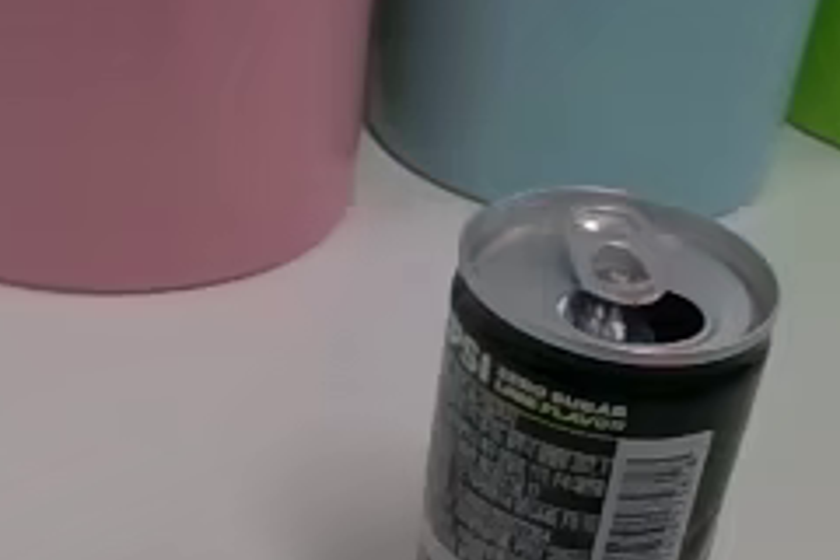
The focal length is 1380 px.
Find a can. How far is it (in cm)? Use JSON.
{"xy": [596, 397], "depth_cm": 20.5}
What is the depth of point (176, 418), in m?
0.342
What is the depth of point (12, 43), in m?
0.336
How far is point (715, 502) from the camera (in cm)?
22.9
